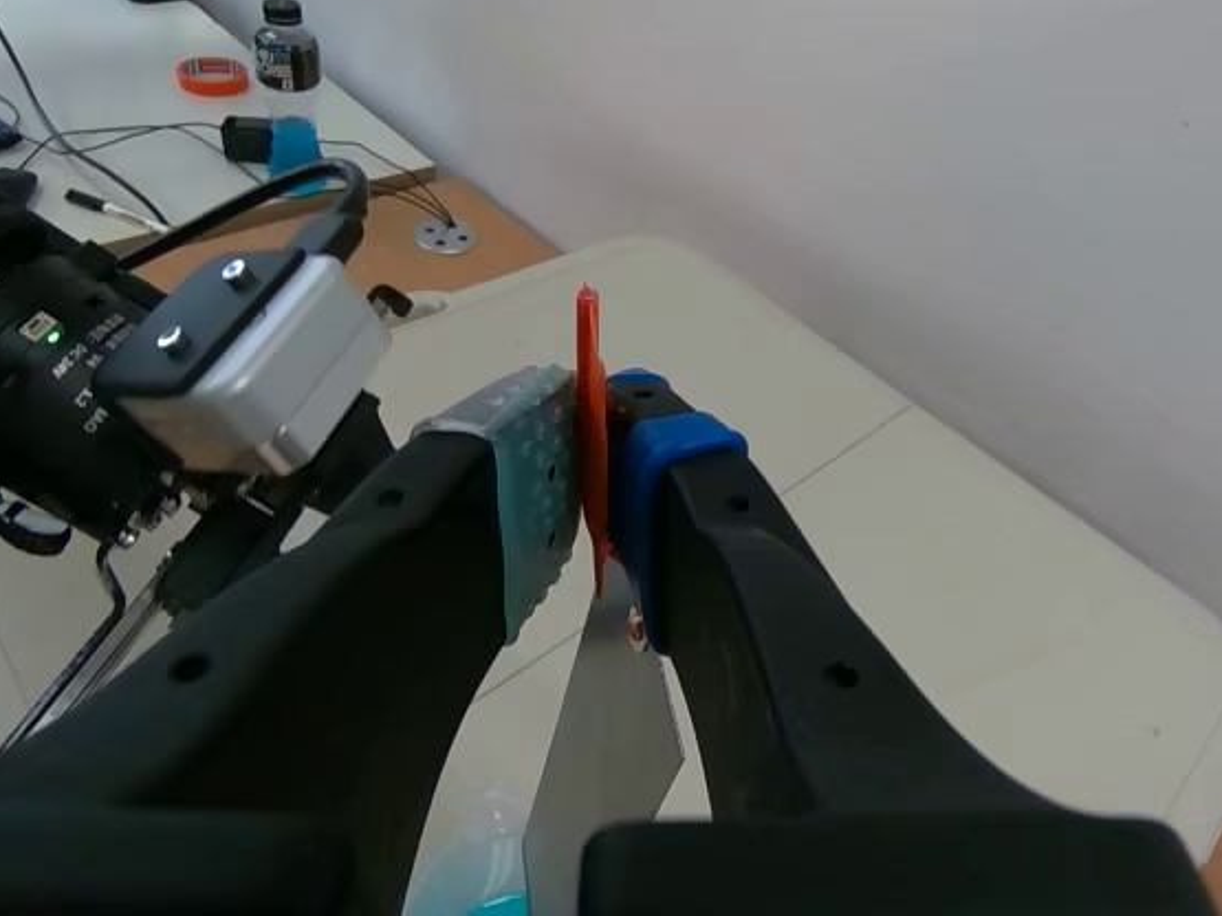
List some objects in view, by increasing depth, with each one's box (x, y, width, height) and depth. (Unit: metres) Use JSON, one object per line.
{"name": "plastic bottle", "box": [403, 788, 125, 128], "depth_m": 0.353}
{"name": "black power adapter", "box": [220, 115, 51, 50], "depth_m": 1.077}

